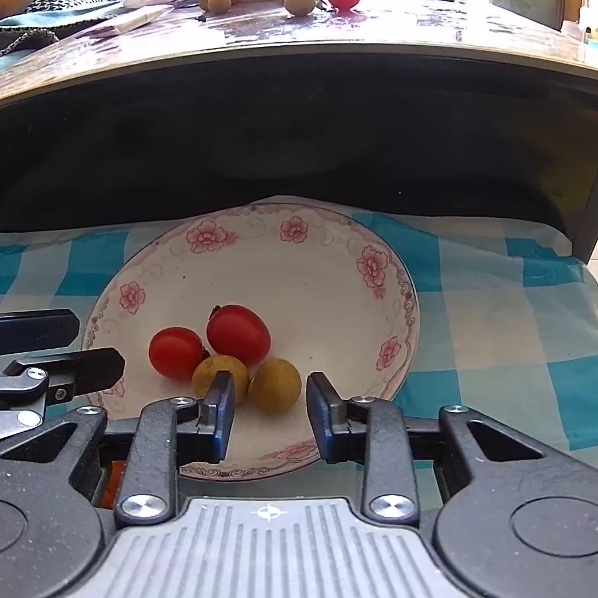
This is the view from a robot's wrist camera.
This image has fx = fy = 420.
(1) Using the wrist camera's axes, express the position of the brown round fruit at column 274, row 385 relative to the white flowered plate at column 331, row 292 as left/right, up/down and forward/back distances. (Unit: cm) No need to be exact.
Solution: 3 to the left, 4 down, 6 back
(2) Please state how far the white flowered plate at column 331, row 292 has to travel left/right, up/down and forward/back, in directions relative to the camera, to get to the blue-and-white checked cloth at column 518, row 341. (Unit: cm) No need to be exact.
Solution: 10 to the right, 3 down, 4 back
(3) Does the brown round fruit at column 274, row 385 exceed the width that fits between gripper fingers opened to 3.9 cm? (yes/no)
Solution: no
